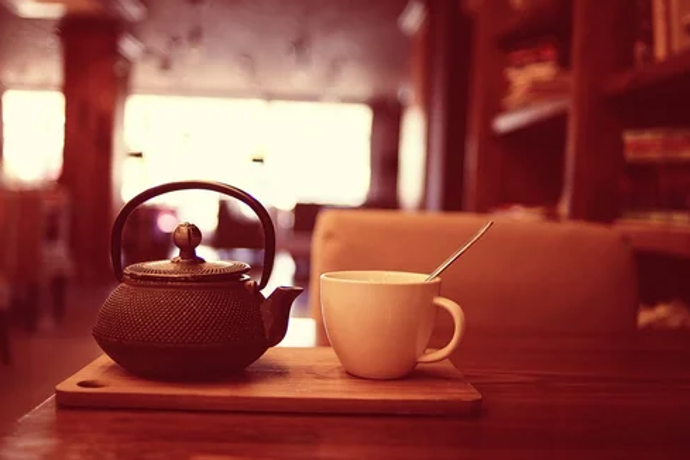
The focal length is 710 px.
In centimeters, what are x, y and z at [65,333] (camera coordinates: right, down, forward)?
(-193, 72, 482)

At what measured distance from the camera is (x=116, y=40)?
310 inches

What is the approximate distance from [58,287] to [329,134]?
410 inches

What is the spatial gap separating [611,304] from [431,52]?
5.09 metres

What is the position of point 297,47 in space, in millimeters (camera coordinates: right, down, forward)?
(-567, -2154, 8285)

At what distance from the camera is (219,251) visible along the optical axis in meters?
9.57

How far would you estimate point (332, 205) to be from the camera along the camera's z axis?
849 centimetres

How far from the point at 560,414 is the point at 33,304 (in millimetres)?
4850

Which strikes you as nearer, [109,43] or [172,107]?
[109,43]

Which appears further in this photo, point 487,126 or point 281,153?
point 281,153

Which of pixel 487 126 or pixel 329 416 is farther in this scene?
pixel 487 126

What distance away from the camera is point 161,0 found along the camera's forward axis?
7.32 meters

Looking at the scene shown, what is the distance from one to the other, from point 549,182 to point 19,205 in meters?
3.29

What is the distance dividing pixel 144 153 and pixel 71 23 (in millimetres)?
6742

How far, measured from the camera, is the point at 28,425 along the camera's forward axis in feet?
1.80

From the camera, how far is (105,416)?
0.58 meters

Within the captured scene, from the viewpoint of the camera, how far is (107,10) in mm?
7367

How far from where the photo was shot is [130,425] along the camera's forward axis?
1.83 ft

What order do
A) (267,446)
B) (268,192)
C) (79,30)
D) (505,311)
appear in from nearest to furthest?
(267,446)
(505,311)
(79,30)
(268,192)

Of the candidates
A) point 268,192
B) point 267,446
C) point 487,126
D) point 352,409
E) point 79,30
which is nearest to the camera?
point 267,446

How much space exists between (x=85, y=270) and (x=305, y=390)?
7.41m

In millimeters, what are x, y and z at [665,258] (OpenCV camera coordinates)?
(779, 70, 1744)

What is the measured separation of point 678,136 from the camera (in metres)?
1.61
